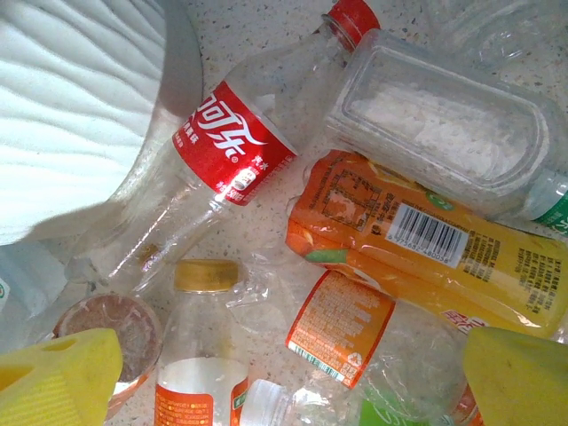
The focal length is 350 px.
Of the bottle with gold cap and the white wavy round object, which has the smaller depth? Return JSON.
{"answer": "white wavy round object"}
